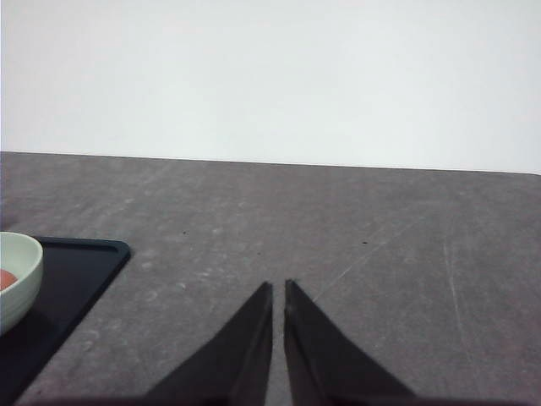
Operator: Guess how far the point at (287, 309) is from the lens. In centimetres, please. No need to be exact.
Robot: 10
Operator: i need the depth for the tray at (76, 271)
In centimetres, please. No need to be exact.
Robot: 40
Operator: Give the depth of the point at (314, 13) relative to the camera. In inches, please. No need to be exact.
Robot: 25
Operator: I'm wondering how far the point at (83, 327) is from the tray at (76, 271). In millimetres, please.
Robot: 88
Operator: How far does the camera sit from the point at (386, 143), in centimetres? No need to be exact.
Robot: 72
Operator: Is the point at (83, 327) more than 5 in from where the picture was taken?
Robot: Yep
